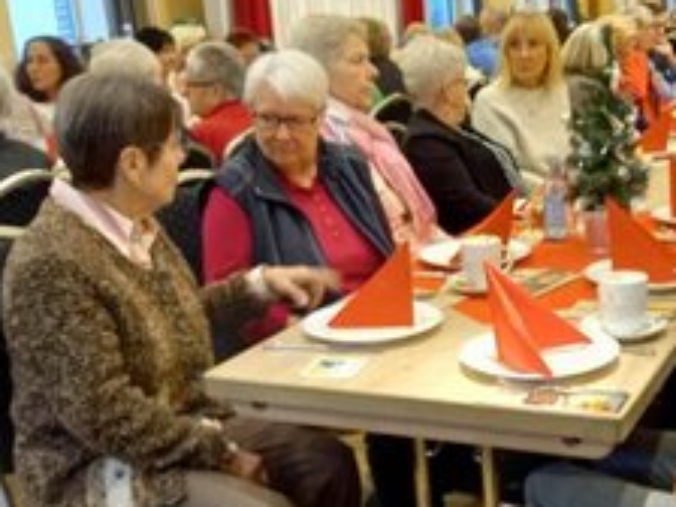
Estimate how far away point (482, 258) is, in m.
1.957
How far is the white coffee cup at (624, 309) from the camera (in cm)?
162.7
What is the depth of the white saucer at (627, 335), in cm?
164.7
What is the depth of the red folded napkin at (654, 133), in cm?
344.3
